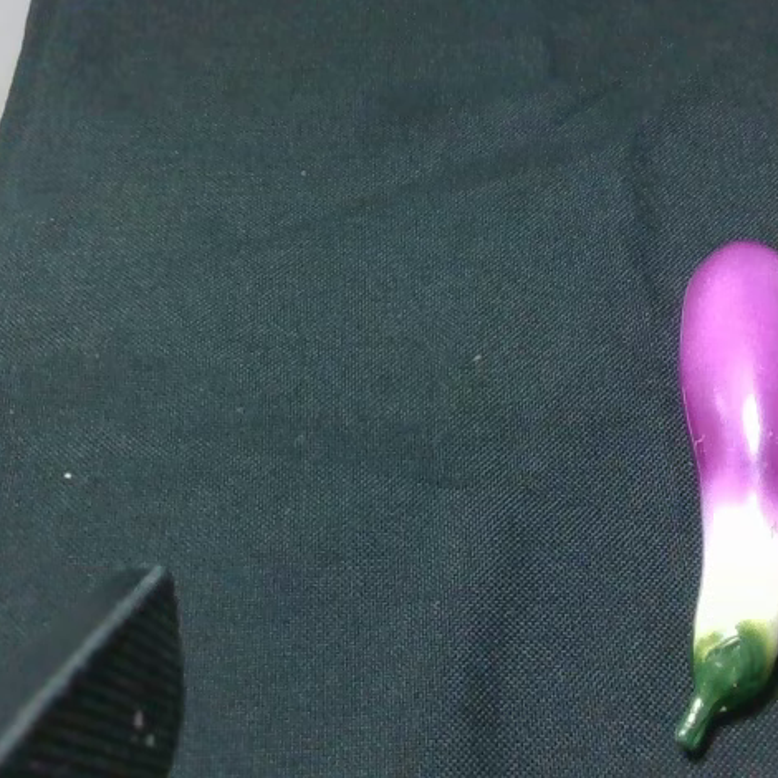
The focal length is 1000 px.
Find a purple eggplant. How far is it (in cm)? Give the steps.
Position in the image: (749, 373)
Edge pixels: (747, 701), (751, 244)
Size in pixels = sqrt((751 - 747)^2 + (701 - 244)^2) = 457 px
Real size: about 17.8 cm
Depth = focal length * real size / size in pixels = 1000 * 17.8 / 457 = 38.9 cm
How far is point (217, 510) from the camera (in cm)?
38.8
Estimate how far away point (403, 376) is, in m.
0.42
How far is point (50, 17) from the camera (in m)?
0.54
